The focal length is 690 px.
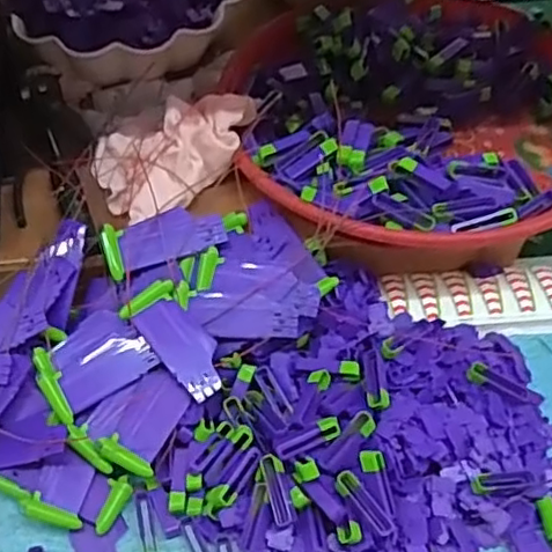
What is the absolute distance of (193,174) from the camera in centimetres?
53.8

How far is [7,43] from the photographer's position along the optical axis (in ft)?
2.058

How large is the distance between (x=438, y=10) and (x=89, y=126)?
12.95 inches

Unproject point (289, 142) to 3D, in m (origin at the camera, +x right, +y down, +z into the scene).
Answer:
(0.009, -0.101, 0.566)

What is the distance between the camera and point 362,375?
0.486 meters

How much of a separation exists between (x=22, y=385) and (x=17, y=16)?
0.339 metres

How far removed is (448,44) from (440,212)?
0.199 metres

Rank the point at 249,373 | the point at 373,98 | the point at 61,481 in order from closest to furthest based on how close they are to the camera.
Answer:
the point at 61,481, the point at 249,373, the point at 373,98

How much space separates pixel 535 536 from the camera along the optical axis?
44.6 centimetres

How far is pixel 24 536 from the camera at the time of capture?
0.429 metres

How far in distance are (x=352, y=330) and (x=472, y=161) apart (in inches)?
6.27

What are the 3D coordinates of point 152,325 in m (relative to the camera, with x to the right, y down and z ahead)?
(-0.087, 0.036, 0.478)

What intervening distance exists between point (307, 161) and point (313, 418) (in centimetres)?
20.4

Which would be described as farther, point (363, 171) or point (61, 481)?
point (363, 171)

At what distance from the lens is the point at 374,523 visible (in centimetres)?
42.5

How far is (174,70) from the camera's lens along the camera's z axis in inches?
25.27

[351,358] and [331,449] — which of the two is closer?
[331,449]

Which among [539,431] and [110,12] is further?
[110,12]

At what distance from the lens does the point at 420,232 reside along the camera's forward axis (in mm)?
507

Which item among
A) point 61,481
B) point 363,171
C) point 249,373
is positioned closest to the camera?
point 61,481

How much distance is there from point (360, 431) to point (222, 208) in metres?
0.204

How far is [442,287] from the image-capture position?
56.9 cm

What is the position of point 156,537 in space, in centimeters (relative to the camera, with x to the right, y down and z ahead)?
(-7.9, 17.6, 43.5)
